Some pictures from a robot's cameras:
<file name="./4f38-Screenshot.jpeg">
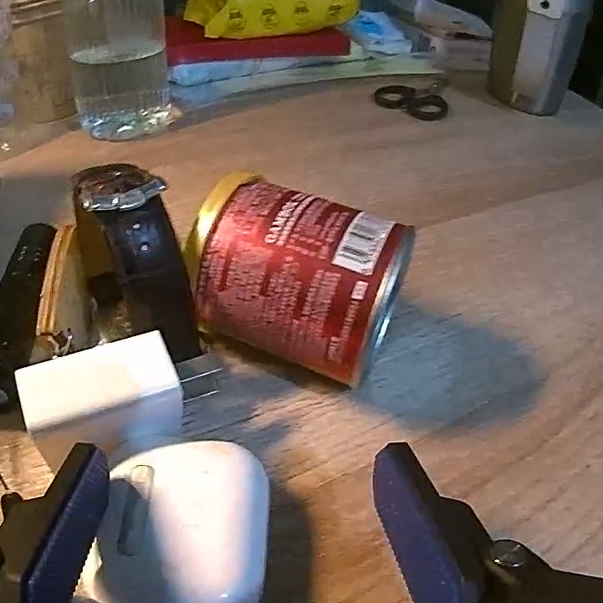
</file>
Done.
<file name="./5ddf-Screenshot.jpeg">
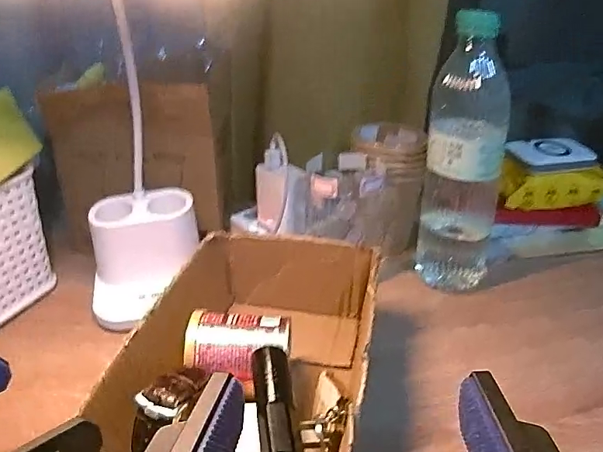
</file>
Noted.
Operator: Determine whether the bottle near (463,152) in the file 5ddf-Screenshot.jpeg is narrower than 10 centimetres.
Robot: Yep
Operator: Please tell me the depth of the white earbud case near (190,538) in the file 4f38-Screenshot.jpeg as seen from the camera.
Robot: 10.9 centimetres
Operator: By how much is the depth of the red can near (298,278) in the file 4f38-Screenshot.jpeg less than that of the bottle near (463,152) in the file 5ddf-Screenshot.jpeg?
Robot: 20.2 centimetres
